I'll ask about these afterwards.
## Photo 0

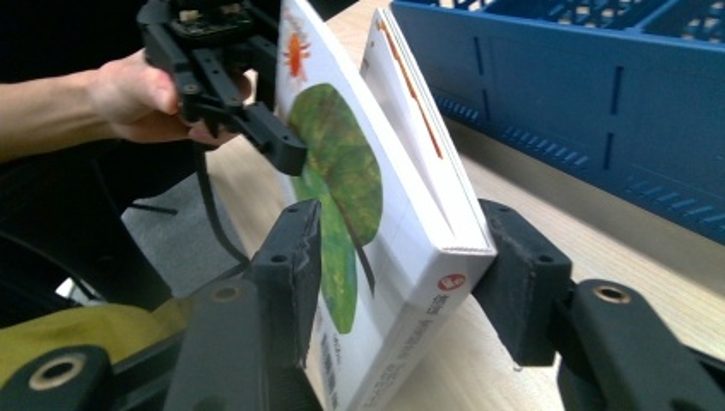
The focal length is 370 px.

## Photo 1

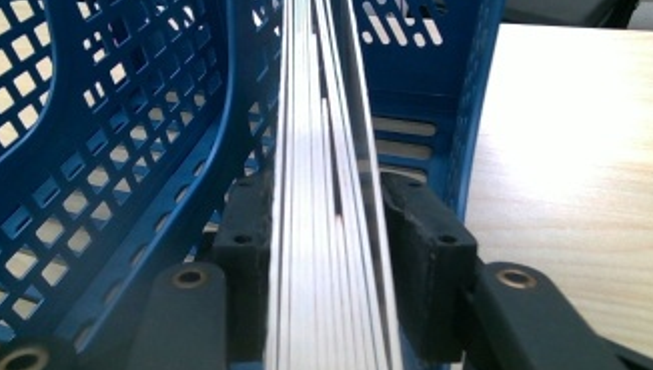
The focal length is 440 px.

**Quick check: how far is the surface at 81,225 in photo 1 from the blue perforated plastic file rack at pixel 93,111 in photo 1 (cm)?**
Approximately 5.5 cm.

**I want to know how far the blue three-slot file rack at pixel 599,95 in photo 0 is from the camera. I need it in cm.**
Approximately 17.0 cm.

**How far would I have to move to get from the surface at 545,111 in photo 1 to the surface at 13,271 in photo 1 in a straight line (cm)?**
Approximately 34.5 cm.

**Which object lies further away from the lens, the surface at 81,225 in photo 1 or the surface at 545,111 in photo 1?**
The surface at 545,111 in photo 1.

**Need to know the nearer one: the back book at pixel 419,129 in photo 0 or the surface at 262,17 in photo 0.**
The back book at pixel 419,129 in photo 0.

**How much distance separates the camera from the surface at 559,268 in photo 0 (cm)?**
Approximately 6.9 cm.

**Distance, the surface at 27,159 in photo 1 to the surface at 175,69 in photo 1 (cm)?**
Approximately 11.4 cm.

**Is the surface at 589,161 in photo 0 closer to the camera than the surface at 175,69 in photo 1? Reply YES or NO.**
YES.

